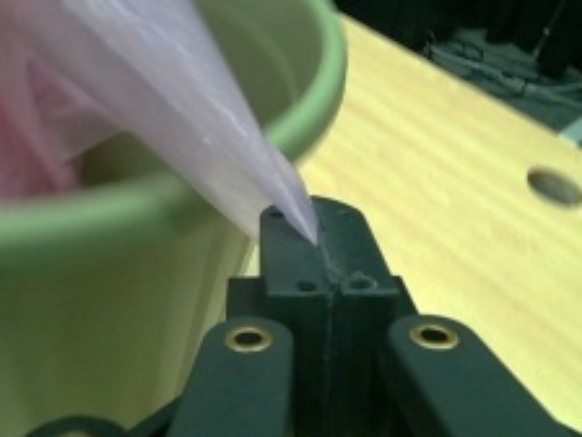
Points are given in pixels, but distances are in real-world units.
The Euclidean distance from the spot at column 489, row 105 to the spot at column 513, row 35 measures 188 cm.
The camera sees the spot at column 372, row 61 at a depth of 60 cm.
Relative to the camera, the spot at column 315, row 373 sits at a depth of 8 cm.
